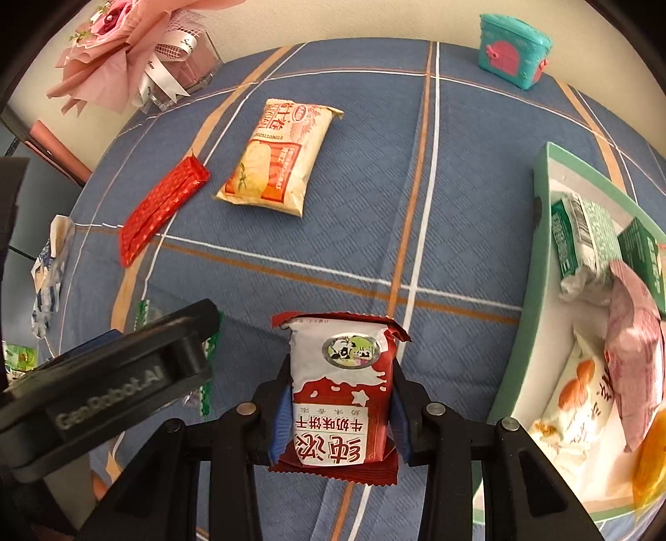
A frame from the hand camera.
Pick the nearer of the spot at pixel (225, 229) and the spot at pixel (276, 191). Out of the spot at pixel (225, 229) and the spot at pixel (276, 191), closest to the camera is the spot at pixel (276, 191).
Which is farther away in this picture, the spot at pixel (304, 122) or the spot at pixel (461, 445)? Between the spot at pixel (461, 445) and the spot at pixel (304, 122), the one that lies farther from the camera is the spot at pixel (304, 122).
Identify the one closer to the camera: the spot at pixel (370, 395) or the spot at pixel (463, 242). Of the spot at pixel (370, 395) and the spot at pixel (463, 242), the lower depth value goes to the spot at pixel (370, 395).
